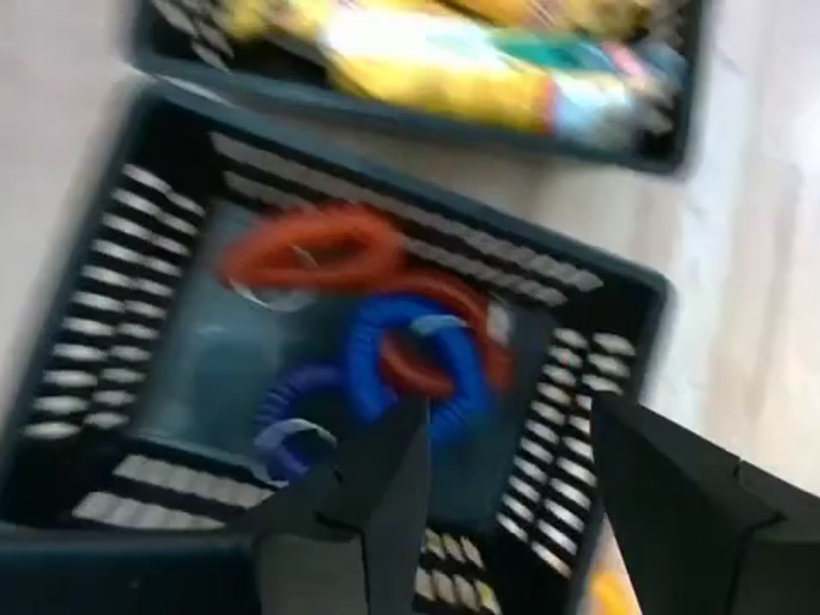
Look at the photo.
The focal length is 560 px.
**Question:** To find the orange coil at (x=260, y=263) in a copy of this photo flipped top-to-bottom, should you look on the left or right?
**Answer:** Left

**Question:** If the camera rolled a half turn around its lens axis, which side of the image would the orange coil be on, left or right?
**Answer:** Right

